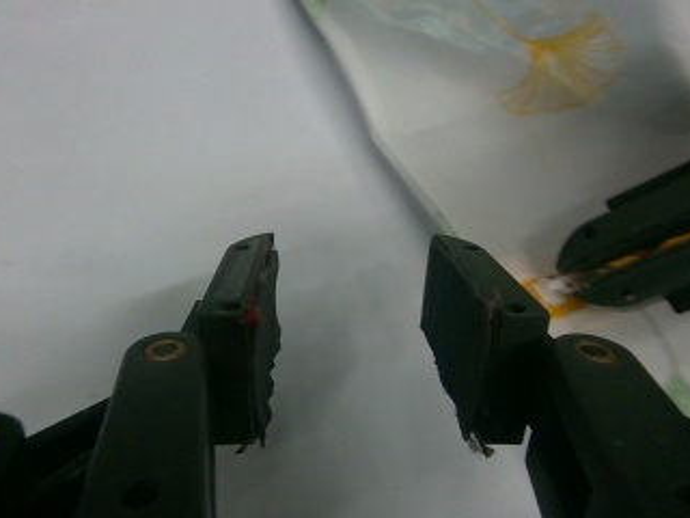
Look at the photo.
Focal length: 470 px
Of point (x=516, y=201) and point (x=111, y=191), which is a longer way from the camera?
=> point (x=516, y=201)
I need the actual distance from point (x=111, y=191) to point (x=516, y=201), not the on-screen one.
=> approx. 13.2 centimeters
What's the depth to point (x=550, y=475)?
=> approx. 6.8 centimeters
Guess how far point (x=171, y=83) is from the lens.
=> approx. 16.1 centimeters
Looking at this photo, what's the depth of point (x=298, y=93)?
=> approx. 16.9 centimeters
